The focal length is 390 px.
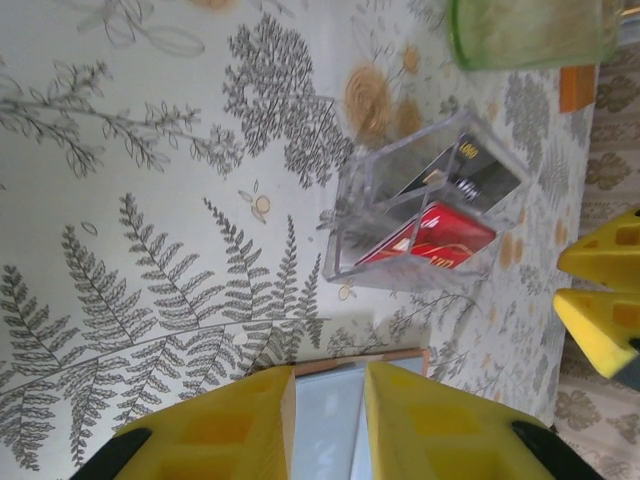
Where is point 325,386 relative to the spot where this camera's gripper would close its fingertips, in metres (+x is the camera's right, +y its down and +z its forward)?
(-0.001, 0.038, 0.099)

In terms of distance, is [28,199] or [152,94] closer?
[28,199]

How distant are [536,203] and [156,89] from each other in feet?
1.490

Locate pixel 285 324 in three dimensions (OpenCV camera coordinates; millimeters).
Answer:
(-18, 40, 184)

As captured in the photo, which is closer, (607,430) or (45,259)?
(45,259)

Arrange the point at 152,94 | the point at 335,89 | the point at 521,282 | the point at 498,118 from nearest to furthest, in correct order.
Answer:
the point at 152,94 → the point at 335,89 → the point at 498,118 → the point at 521,282

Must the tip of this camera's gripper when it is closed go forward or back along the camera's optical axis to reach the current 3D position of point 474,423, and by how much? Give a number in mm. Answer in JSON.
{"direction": "back", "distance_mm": 26}

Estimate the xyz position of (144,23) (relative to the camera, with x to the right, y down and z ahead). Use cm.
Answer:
(-5.9, -7.1, 12.7)

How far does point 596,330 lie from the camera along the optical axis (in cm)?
15.8

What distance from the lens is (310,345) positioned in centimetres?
19.8

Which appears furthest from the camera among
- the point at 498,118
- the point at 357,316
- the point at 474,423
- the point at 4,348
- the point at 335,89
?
the point at 498,118

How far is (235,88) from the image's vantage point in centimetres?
15.4

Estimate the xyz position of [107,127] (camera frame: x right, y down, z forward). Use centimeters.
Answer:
(-6.8, -3.6, 12.2)

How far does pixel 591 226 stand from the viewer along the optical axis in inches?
27.09

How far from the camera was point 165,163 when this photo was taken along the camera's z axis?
5.36 inches

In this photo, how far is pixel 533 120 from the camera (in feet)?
1.404

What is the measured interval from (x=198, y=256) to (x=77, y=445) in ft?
0.235

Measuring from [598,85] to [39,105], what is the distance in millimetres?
875

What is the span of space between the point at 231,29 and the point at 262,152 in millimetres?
48

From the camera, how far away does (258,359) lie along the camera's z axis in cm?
17.4

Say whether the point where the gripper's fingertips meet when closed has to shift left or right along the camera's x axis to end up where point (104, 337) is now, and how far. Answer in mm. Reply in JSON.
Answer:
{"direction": "left", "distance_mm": 73}

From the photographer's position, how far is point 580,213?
0.687 m

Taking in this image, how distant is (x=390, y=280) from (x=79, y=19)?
0.612 feet

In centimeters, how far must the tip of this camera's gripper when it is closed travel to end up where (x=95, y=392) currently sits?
8.4

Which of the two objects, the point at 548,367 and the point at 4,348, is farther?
the point at 548,367

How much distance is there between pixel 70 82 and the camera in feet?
0.372
